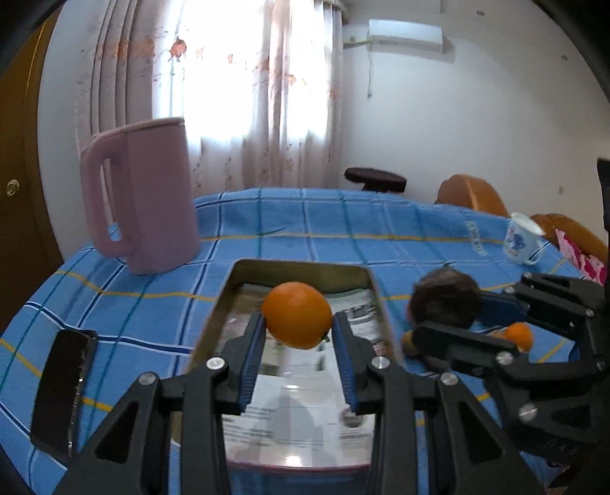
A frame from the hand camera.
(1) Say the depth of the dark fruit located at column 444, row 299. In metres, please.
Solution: 0.092 m.
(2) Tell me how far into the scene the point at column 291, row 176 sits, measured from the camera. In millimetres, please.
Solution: 1701 mm.
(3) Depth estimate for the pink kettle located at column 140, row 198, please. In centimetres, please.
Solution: 24.3 cm.
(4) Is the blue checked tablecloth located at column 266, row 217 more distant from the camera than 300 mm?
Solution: Yes.
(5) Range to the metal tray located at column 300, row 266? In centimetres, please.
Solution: 25.3 cm.
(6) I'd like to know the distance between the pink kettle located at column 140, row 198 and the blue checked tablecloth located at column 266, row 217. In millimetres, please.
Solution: 218 mm.
